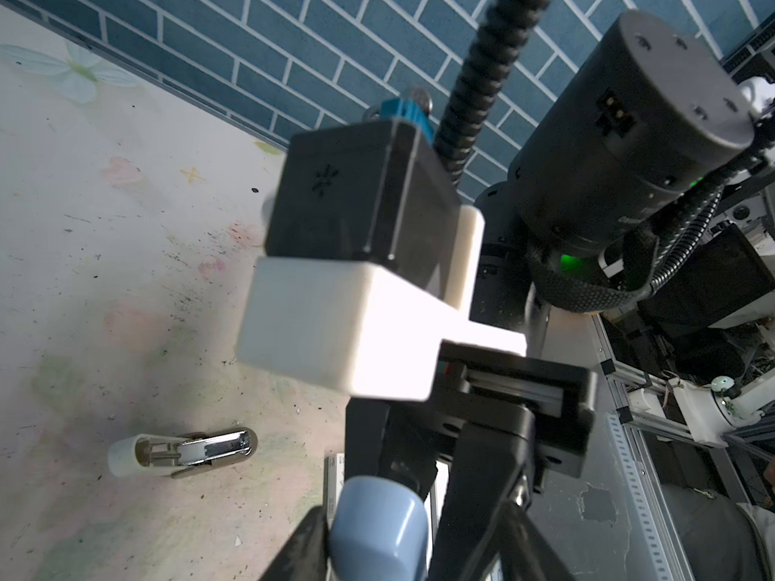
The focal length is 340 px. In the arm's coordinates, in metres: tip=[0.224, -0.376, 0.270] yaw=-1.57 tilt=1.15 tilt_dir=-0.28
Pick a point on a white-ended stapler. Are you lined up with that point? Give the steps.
White-ended stapler: at (183, 452)
Going straight down, the gripper lands at: (238, 555)
Offset right in the picture ≈ -0.061 m
Offset up in the picture ≈ 0.064 m
Picture right, in the arm's axes = (cos(yaw), sin(yaw)) = (cos(-1.57), sin(-1.57)) = (0.001, -1.000)
Picture up, in the arm's axes = (-sin(yaw), cos(yaw)) = (1.000, 0.001)
Move = offset right × picture right + offset up × picture up = -0.061 × (0.001, -1.000) + 0.064 × (1.000, 0.001) = (0.064, 0.061) m
Target = tip + move = (0.224, -0.376) + (0.064, 0.061) = (0.288, -0.315) m
Length of the move = √(0.064² + 0.061²) = 0.088 m
Lined up (within 0.02 m)? 0.088 ≥ 0.02, so no
